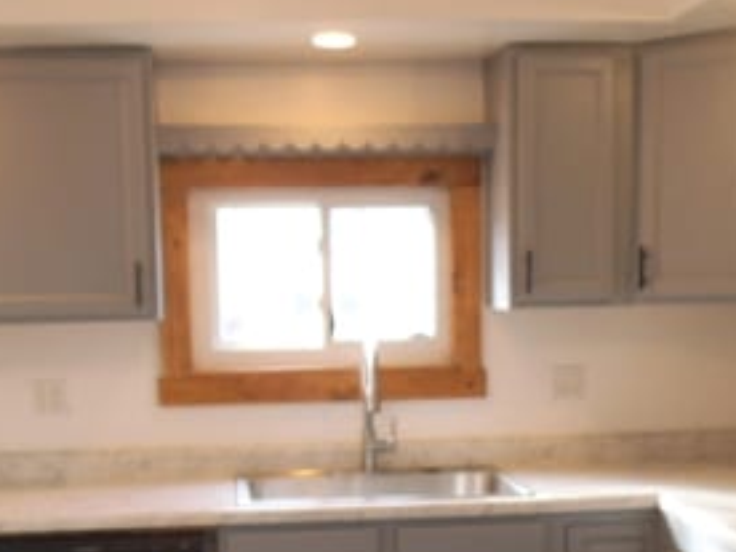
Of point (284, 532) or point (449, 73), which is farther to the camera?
point (449, 73)

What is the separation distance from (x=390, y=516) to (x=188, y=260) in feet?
3.62

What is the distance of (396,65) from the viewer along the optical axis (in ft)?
12.3

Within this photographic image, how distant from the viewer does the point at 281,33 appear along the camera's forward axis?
10.9 ft

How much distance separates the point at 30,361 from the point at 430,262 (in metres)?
1.28

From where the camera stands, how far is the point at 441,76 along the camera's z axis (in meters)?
3.74

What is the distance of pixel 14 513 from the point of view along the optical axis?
10.0 ft

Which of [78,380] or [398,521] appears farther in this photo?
[78,380]

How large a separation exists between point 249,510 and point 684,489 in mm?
1196

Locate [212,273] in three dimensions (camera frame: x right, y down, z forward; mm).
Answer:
(-486, -3, 3721)

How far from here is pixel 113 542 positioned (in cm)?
301

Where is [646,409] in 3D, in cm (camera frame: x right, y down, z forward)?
(90, 43, 381)

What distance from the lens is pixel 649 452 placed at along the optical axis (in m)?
3.78

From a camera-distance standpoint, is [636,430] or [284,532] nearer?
[284,532]

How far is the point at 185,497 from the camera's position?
3233mm

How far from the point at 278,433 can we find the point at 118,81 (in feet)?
3.79

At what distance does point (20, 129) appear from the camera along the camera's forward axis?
10.8 feet

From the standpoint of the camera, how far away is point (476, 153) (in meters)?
3.68

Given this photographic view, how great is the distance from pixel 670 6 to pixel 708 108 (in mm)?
315

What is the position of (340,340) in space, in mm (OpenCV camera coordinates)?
(-89, 206, 3763)

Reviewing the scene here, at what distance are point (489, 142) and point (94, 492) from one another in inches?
61.2
